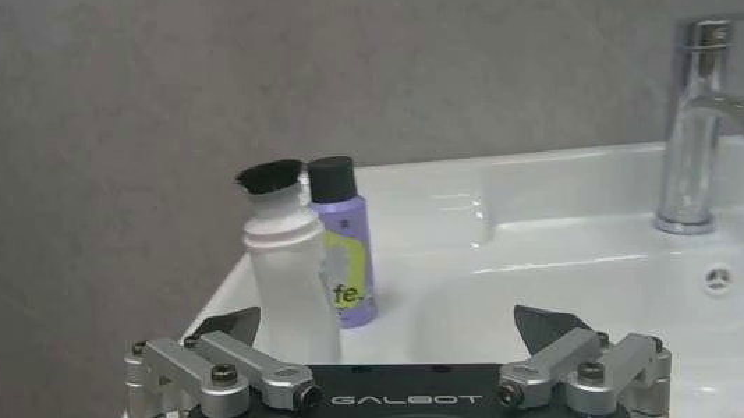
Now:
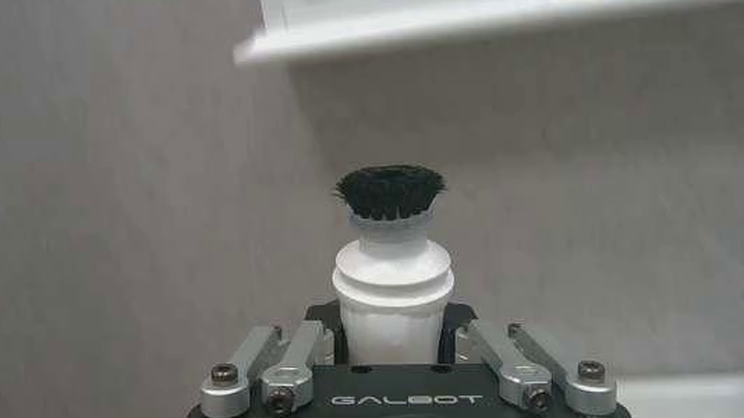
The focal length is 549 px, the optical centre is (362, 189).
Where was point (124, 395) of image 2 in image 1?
[3, 209]
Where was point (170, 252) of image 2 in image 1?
[45, 42]
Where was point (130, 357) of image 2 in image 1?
[7, 164]
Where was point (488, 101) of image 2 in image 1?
out of view
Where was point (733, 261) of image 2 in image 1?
[590, 29]
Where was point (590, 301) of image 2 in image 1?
[459, 77]
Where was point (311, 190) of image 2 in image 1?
out of view
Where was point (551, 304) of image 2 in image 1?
[422, 81]
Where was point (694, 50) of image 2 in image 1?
out of view
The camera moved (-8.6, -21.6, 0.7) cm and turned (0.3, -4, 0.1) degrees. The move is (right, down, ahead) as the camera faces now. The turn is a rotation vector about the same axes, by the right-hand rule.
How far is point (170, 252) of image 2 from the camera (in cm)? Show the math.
In image 1: (45, 42)
Lens distortion: small
Corrected for the turn = (45, 42) rotated by (-0.3, 4, -0.1) degrees = (94, 51)
Shift in y = 51 - 252 = -201 px
Pixels from centre = 51 - 189 = -138 px
Depth = (focal length · move down - pixels from centre · move ahead) / shift = (549 · (-21.6) - (-138) · 0.7) / (-201) = (-11858.4 - (-96.6)) / (-201) = -11761.8 / (-201) = 58.5 cm
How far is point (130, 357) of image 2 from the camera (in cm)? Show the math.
In image 1: (7, 164)
Lens distortion: small
Corrected for the turn = (7, 164) rotated by (-0.3, 4, -0.1) degrees = (59, 168)
Shift in y = 168 - 357 = -189 px
Pixels from centre = 168 - 189 = -21 px
Depth = (focal length · move down - pixels from centre · move ahead) / shift = (549 · (-21.6) - (-21) · 0.7) / (-189) = (-11858.4 - (-14.7)) / (-189) = -11843.7 / (-189) = 62.7 cm
